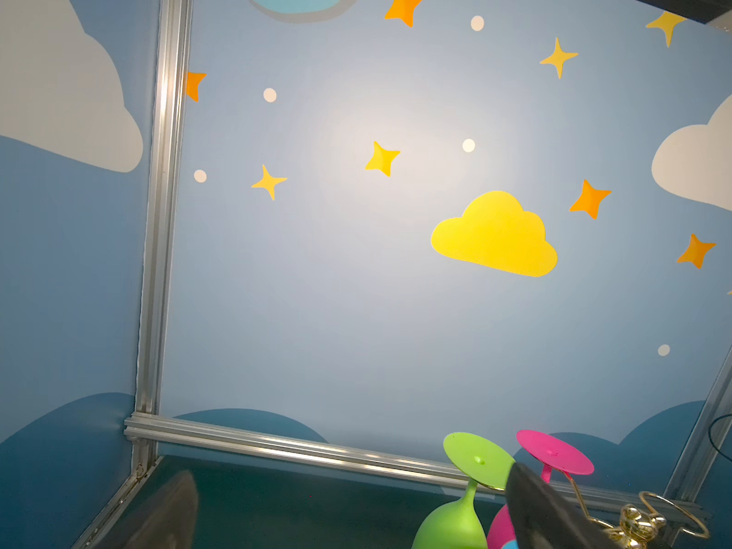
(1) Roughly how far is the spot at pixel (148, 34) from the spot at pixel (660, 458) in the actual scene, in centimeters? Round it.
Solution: 125
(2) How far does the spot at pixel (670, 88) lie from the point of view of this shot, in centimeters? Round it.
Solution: 59
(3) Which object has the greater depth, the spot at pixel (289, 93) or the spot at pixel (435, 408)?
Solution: spot at pixel (435, 408)
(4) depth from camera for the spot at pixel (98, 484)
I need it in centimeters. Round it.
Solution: 44
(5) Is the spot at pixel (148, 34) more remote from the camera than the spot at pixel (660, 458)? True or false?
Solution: false
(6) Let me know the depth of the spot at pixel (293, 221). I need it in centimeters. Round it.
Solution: 55
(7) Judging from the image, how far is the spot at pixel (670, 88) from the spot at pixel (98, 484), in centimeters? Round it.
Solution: 113
